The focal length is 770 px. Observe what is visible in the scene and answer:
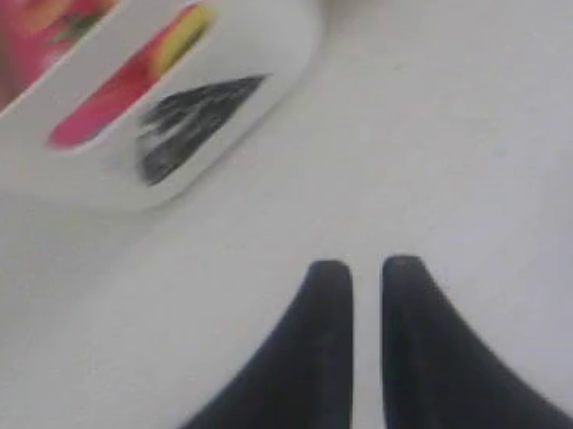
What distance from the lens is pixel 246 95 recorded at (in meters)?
0.360

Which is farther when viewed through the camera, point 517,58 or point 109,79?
point 517,58

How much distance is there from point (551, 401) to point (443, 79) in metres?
0.160

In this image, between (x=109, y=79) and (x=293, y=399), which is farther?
(x=109, y=79)

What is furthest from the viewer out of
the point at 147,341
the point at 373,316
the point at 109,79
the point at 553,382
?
the point at 147,341

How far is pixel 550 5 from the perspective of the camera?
365mm

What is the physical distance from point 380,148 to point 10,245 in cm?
22.3

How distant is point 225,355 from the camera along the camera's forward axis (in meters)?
0.390

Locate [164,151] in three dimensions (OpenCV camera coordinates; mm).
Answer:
(-55, -29, 355)

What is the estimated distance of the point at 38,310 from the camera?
0.443 meters

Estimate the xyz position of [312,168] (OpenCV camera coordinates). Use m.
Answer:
(0.013, -0.023, 0.396)

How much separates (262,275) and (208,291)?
0.099ft

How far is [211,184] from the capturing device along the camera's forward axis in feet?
1.361

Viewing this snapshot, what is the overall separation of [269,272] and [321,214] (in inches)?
1.53

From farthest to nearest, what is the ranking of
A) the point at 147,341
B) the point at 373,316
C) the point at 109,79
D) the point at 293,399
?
1. the point at 147,341
2. the point at 373,316
3. the point at 109,79
4. the point at 293,399

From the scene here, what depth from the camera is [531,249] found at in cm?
34.0

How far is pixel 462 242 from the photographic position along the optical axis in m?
0.354

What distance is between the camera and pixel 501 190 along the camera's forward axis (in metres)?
0.352

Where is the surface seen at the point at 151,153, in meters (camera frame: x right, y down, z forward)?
(-0.059, -0.027, 0.350)

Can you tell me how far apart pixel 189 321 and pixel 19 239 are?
0.124 m

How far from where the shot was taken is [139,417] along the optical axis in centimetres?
40.1
